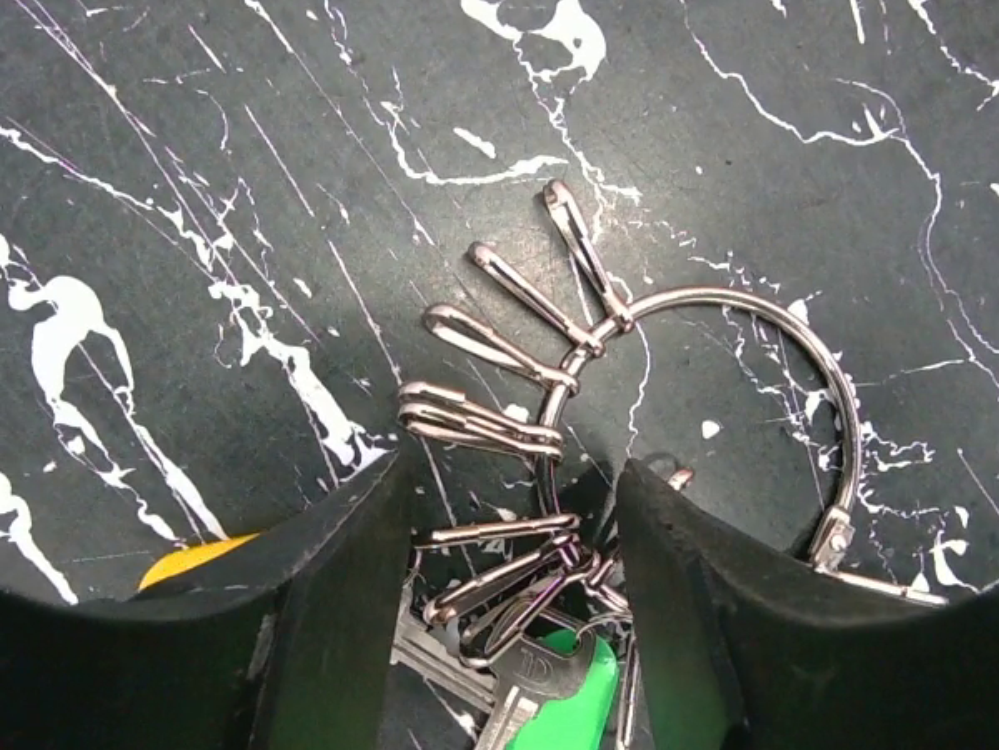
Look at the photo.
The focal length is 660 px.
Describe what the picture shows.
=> Two black gripper fingers reach toward a large open metal key ring with several small metal clips and some keys on a black surface with white marbling.
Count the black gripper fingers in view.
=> There are two black gripper fingers in view.
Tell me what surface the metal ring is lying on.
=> The metal ring is lying on a black marble-patterned surface with white veins.
Which side of the fingers is the green key at pixel <563, 734> on, and how far over, in mm? Roughly is fine.
=> Right 12 millimetres
